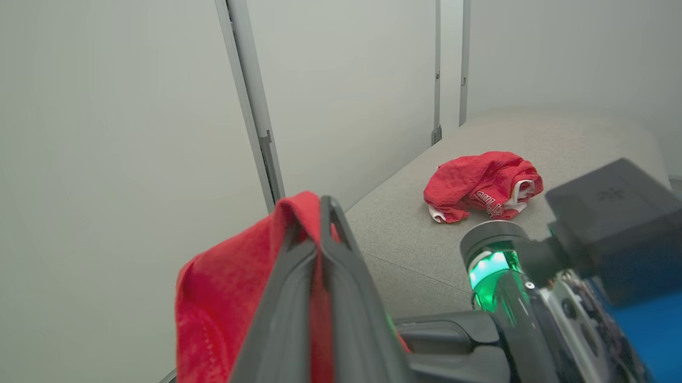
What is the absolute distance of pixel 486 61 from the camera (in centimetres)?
118.4

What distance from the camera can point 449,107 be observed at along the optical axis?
4.478 ft

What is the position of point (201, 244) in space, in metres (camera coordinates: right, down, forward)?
(-0.314, 0.121, 0.656)

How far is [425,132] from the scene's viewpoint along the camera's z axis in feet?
4.77

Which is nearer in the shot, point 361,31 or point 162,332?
point 162,332

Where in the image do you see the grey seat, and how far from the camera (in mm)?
(552,136), 823 mm

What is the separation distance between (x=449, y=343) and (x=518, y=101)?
1.30 meters

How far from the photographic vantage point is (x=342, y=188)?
41.41 inches

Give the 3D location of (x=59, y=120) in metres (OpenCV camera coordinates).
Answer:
(-0.432, -0.109, 0.416)

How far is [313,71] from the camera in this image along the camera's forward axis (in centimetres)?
81.5

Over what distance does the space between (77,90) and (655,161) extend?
1.14 metres

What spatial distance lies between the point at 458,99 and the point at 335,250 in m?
1.42

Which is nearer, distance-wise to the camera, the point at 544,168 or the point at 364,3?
the point at 544,168

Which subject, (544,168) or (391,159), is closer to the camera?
(544,168)

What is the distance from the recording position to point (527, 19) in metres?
1.03

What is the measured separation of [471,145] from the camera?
831 mm

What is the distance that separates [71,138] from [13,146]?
72 millimetres

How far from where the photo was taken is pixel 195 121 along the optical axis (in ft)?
1.94
